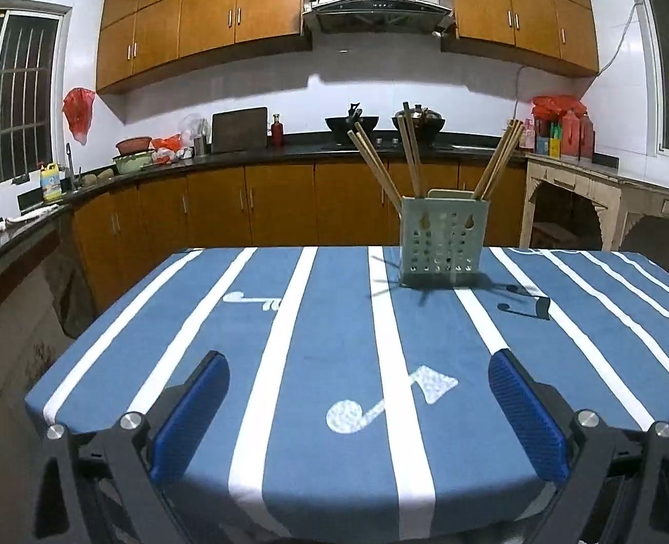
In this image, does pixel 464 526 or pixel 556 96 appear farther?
pixel 556 96

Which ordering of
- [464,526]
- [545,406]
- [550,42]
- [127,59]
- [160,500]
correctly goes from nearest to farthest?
[160,500] → [545,406] → [464,526] → [550,42] → [127,59]

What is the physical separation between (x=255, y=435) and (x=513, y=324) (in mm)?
340

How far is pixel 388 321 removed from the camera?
40.1 cm

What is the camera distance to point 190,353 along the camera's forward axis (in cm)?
34.7

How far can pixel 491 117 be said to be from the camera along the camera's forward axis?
181.4 centimetres

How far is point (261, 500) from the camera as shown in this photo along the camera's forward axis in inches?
7.54

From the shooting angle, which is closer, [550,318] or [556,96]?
[550,318]

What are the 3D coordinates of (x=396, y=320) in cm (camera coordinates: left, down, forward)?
(-8.0, 6.3, 40.0)

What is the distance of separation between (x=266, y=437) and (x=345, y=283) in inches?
11.69

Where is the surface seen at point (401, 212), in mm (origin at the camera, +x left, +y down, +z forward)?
(-97, -86, 441)

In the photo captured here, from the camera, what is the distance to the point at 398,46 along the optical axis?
1680mm

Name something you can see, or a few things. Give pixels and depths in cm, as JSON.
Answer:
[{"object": "blue striped table", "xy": [310, 353], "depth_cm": 34.8}, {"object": "perforated pale-green plastic holder", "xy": [443, 252], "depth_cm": 45.2}, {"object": "wooden chopsticks", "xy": [497, 165], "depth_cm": 38.5}]

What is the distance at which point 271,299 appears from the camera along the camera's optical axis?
18.13 inches

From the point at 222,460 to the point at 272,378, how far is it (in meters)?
0.109

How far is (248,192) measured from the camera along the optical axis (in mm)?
1617

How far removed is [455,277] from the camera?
0.470 m

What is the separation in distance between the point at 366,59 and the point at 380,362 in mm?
2073
